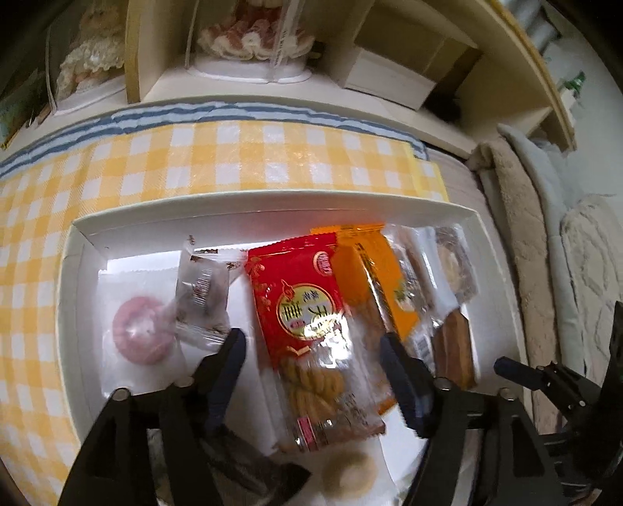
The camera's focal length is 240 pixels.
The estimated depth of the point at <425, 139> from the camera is 27.0cm.
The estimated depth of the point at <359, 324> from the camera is 14.5cm.
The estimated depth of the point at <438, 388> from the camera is 7.2cm.
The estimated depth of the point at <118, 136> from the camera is 12.3cm.
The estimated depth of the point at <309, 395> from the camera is 12.1cm.
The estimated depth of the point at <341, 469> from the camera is 11.1cm.
